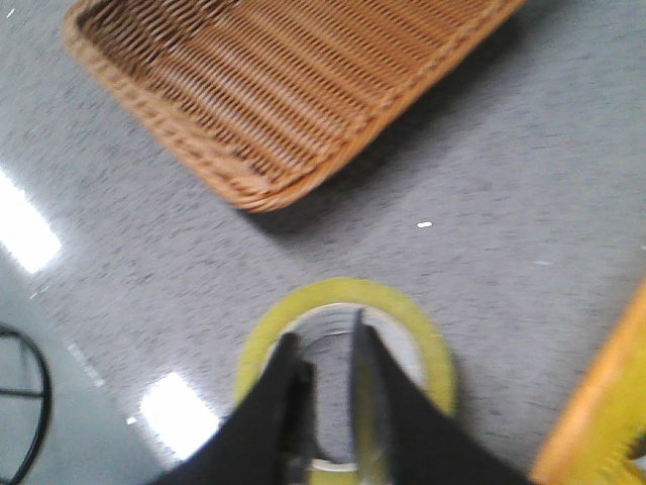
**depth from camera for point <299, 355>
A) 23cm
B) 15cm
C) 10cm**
C) 10cm

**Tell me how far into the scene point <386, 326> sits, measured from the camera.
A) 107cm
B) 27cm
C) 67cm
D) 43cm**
B) 27cm

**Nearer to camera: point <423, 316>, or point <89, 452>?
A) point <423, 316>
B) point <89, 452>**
A) point <423, 316>

